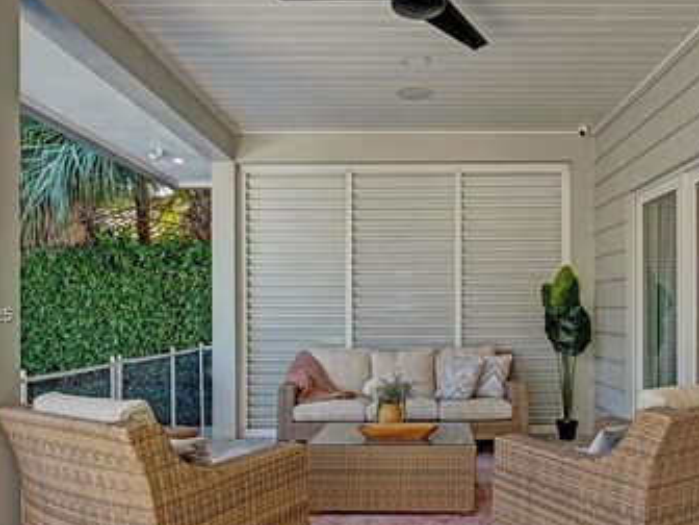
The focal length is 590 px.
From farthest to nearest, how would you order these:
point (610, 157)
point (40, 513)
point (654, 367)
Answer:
1. point (610, 157)
2. point (654, 367)
3. point (40, 513)

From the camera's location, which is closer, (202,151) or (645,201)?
(645,201)

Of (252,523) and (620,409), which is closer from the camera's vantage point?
(252,523)

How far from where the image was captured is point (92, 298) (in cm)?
679

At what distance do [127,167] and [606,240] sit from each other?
5431 mm

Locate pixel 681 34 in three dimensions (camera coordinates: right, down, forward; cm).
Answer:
(206, -140, 355)

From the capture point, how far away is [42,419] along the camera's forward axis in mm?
2164

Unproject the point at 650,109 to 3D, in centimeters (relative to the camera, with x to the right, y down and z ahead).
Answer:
(226, -113, 428)

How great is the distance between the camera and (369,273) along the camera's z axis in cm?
581

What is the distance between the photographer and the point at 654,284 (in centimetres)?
436

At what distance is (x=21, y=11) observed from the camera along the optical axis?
311 centimetres

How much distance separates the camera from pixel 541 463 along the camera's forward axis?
2.38 metres

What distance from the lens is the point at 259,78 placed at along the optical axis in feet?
14.9

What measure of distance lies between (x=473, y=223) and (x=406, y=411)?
80.7 inches

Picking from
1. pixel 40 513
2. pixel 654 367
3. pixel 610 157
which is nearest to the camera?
pixel 40 513

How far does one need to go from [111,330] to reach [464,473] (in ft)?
15.8

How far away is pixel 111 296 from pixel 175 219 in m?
2.10

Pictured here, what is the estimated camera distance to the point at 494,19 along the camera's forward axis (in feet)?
11.4

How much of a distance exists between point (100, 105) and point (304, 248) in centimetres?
207

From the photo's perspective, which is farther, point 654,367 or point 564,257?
point 564,257

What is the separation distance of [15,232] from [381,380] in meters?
3.26

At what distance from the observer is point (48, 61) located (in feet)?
13.9

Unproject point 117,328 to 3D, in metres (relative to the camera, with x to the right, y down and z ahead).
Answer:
(-2.53, 0.76, 6.79)
